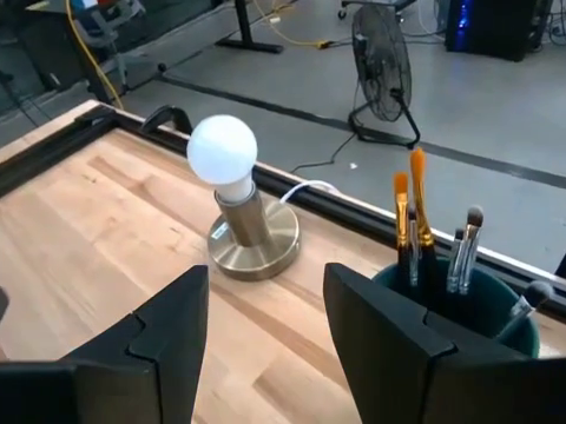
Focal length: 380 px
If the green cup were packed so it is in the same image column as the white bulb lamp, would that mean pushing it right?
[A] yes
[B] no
[B]
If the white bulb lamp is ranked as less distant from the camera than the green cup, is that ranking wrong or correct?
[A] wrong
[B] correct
[A]
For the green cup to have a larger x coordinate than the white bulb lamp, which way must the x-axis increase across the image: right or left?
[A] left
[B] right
[B]
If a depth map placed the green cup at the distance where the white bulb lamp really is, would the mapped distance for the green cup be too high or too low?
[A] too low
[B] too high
[B]
